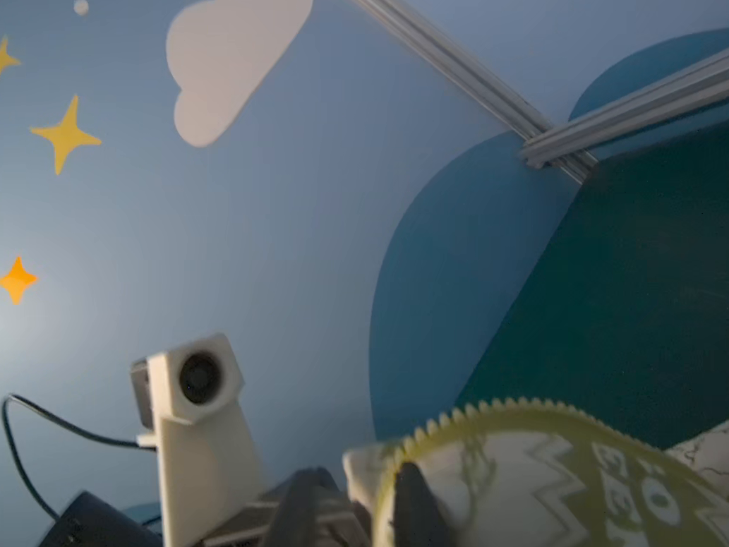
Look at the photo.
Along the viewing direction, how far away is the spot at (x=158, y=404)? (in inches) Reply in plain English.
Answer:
Close to 7.9 in.
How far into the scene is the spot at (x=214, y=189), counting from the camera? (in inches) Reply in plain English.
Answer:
Its depth is about 28.5 in.
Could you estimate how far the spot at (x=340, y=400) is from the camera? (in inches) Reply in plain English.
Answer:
Looks like 30.2 in.
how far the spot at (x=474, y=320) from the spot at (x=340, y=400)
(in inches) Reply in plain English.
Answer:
Looks like 9.7 in.
